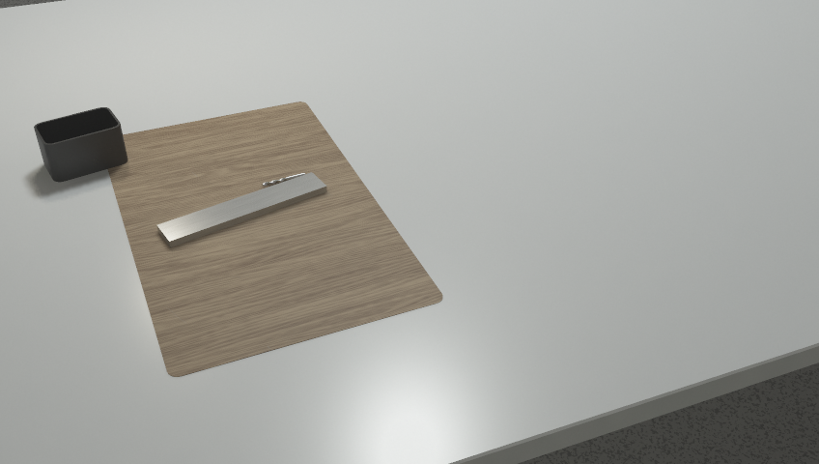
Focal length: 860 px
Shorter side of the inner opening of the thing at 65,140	53 mm
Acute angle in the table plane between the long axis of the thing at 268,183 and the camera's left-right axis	26 degrees
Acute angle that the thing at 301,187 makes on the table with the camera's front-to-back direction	55 degrees
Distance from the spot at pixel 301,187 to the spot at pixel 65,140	273 mm
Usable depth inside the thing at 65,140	48 mm
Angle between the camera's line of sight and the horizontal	37 degrees
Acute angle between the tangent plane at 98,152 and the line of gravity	0 degrees
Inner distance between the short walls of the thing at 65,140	84 mm
